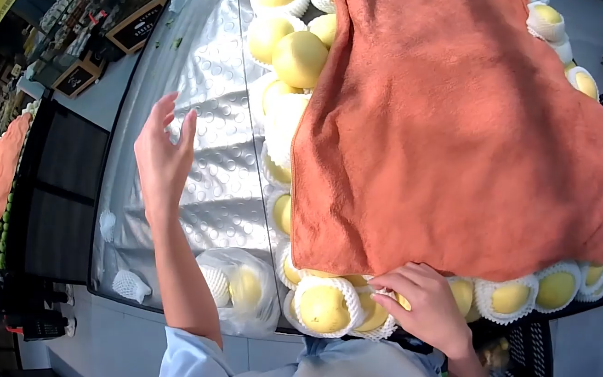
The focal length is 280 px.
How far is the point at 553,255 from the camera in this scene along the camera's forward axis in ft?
0.934

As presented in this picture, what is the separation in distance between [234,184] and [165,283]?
0.903 feet

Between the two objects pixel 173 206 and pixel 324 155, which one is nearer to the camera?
pixel 173 206

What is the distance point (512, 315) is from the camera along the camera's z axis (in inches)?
12.65

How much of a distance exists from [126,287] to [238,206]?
43.8 cm

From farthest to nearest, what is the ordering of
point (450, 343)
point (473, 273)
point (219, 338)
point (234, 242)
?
point (234, 242) → point (219, 338) → point (473, 273) → point (450, 343)

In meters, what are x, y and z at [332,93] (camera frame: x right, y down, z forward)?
(0.039, -0.121, 0.343)

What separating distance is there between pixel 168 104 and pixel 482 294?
508 mm

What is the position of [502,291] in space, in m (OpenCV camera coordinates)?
(0.295, 0.146, 0.316)

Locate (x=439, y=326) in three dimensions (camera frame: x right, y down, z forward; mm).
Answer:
(167, 166, 283)

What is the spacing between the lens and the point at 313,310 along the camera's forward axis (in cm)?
37.3

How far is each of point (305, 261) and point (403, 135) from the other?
0.684 feet

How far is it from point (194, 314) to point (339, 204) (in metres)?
0.241

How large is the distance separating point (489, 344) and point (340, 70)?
52.74 inches

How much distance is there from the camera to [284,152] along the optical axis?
1.212 feet

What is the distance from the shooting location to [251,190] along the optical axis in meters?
0.542

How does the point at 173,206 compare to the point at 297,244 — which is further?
the point at 297,244

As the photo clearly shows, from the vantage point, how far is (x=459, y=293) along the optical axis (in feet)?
1.073

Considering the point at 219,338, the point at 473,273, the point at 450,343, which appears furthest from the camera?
the point at 219,338

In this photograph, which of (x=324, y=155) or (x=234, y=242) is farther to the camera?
(x=234, y=242)

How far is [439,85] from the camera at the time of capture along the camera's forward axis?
299 millimetres

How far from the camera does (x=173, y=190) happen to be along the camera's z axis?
0.290 metres

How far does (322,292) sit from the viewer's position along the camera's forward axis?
1.248 feet
